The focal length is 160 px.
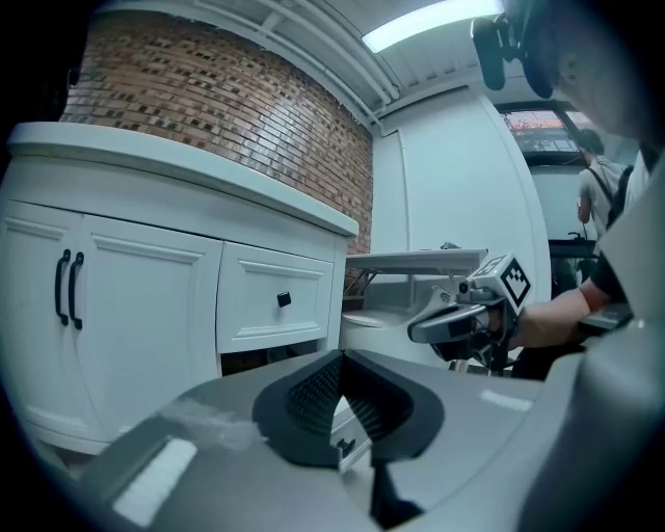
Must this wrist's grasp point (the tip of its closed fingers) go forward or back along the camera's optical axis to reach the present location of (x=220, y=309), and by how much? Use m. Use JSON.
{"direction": "forward", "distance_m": 0.147}

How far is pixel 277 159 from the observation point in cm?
79.5

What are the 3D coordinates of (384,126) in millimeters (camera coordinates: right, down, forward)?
(603, -1684, 1445)

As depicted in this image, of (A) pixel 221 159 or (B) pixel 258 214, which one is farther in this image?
(B) pixel 258 214

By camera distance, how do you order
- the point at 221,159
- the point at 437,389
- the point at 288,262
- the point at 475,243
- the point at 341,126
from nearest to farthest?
the point at 437,389
the point at 221,159
the point at 288,262
the point at 475,243
the point at 341,126

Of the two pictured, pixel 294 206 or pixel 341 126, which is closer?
pixel 294 206

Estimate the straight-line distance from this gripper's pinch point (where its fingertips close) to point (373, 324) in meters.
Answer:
0.66

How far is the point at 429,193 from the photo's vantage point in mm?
1089

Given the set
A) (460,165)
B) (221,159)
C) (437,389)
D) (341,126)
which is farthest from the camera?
(341,126)

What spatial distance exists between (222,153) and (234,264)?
0.74m

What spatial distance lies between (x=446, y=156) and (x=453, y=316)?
5.046 ft

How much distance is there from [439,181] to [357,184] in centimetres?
69.2

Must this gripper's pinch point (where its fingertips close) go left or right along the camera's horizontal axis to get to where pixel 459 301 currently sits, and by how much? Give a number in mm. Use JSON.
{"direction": "right", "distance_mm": 197}

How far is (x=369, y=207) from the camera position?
1.42 metres

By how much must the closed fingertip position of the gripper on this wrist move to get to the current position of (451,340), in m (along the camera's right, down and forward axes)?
(0.139, 0.038, 0.050)

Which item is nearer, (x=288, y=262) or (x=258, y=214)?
(x=258, y=214)

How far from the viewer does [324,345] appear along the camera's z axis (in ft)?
1.45

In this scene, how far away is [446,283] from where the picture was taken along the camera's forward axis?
0.91 meters

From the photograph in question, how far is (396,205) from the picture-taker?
127.9cm

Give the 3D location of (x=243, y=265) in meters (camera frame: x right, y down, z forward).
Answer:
(-0.181, -0.004, 0.288)

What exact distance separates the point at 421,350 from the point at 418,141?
1.75 metres

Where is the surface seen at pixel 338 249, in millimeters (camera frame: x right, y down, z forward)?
(12, -53, 474)

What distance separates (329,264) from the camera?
45.0 centimetres

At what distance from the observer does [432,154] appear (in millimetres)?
1081

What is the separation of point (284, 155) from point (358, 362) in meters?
1.09

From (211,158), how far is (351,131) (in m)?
1.64

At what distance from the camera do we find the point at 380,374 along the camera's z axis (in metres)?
0.07
